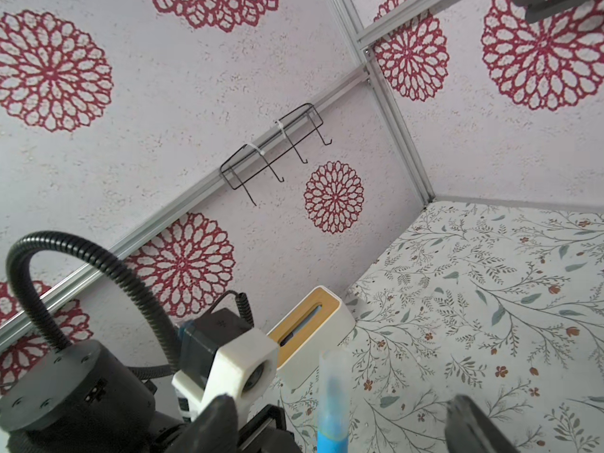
Q1. Give me the depth of the point at 391,107. Answer in m.
A1. About 0.803 metres.

Q2. Tell me which of the point at 267,125 and the point at 409,334 sits nearer to the lens.
A2. The point at 409,334.

Q3. What is the depth value of the point at 289,355, in m?
A3. About 0.602 metres.

